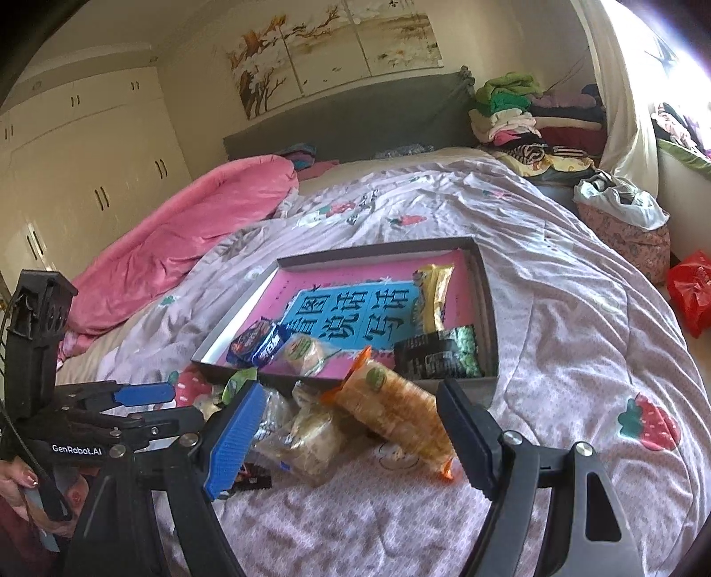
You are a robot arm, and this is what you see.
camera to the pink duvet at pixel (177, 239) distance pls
0.670 metres.
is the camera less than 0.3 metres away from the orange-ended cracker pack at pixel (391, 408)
Yes.
